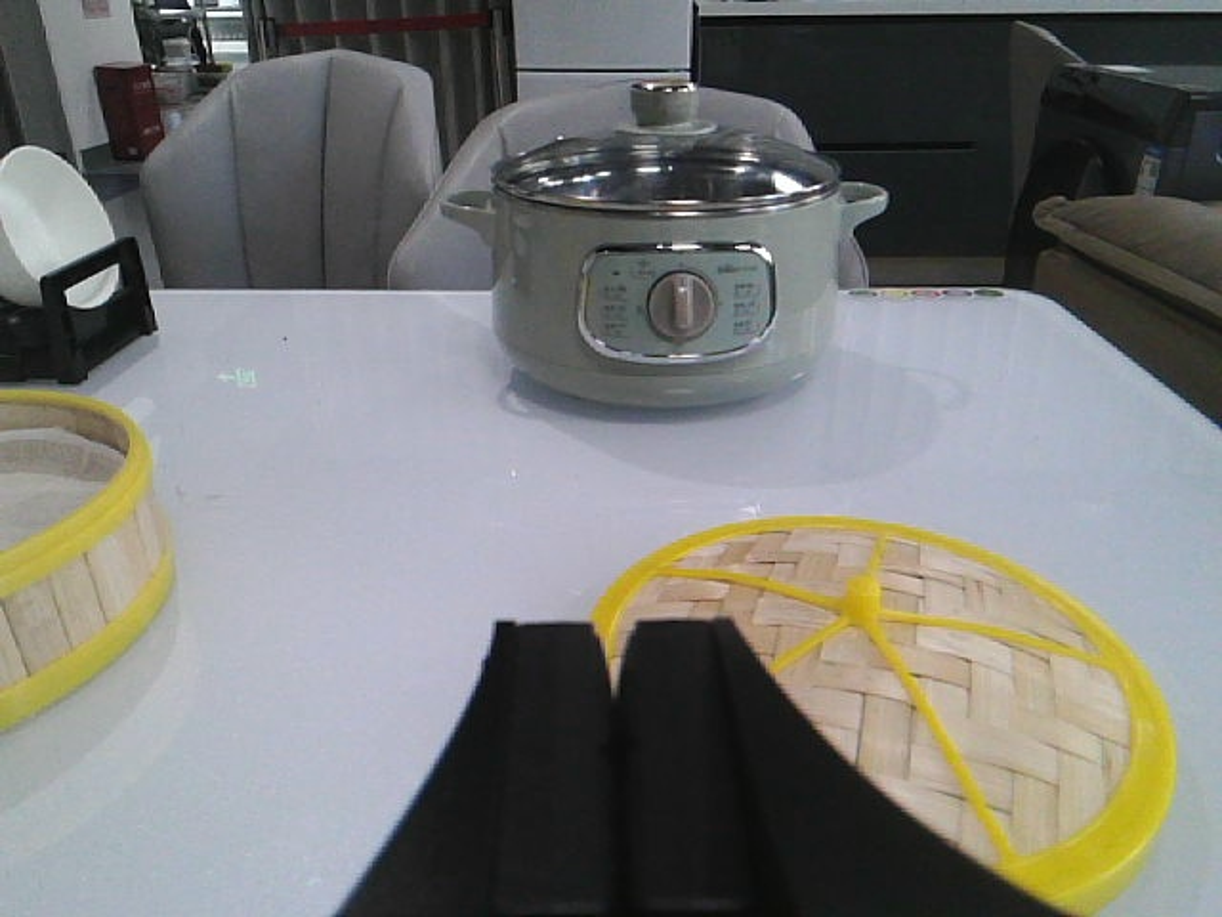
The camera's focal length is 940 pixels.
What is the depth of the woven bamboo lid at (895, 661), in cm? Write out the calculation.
True size ≈ 21.2 cm
Edge pixels: (673, 545), (1167, 804)
Size in pixels = √((1167 - 673)² + (804 - 545)²) = 558 px
Depth = focal length · true size / size in pixels = 940 · 21.2 / 558 = 35.7 cm
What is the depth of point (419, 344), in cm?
75.1
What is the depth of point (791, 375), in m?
0.621
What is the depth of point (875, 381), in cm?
68.0
